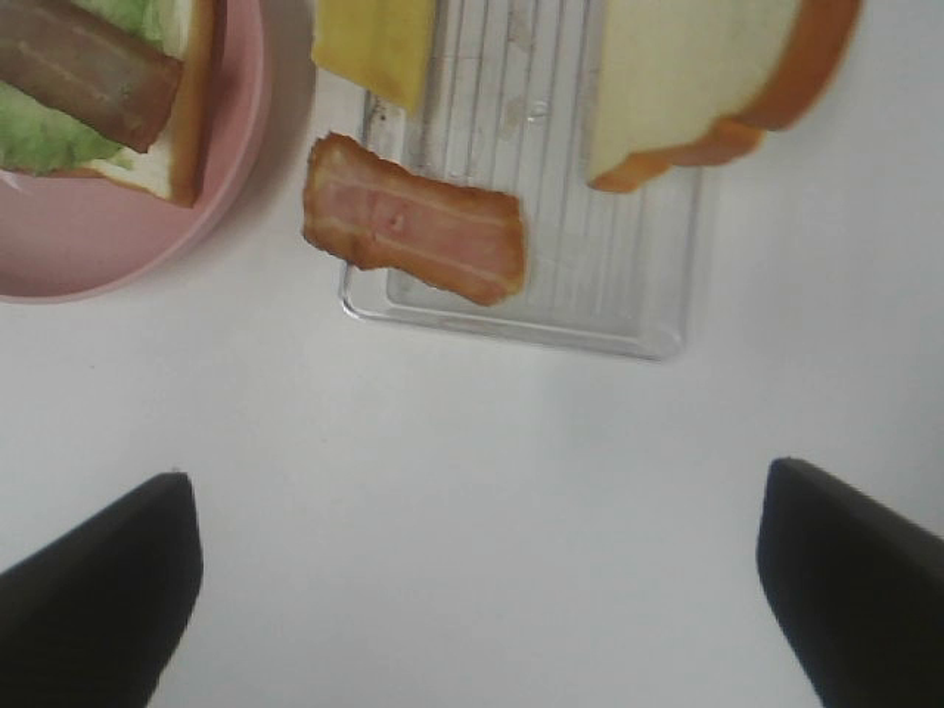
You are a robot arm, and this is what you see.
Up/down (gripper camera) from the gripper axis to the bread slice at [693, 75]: Up
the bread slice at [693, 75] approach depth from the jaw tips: 15.1 centimetres
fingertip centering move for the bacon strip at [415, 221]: 1.9 centimetres to the left, 0.6 centimetres up
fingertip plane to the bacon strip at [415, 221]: 19.0 centimetres
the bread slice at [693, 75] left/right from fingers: 7.5 centimetres to the right
